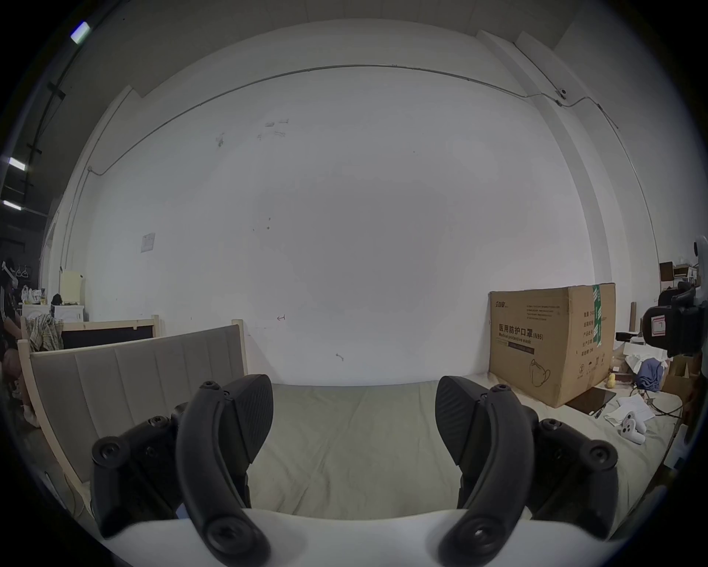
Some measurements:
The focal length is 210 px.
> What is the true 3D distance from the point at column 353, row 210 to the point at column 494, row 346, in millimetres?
1195 millimetres
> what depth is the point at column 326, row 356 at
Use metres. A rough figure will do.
1.14 metres
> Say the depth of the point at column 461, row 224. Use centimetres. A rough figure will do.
116 centimetres
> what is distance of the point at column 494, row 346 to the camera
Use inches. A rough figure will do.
42 inches
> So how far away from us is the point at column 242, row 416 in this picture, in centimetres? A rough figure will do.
7 centimetres
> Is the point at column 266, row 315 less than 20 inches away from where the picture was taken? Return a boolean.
False
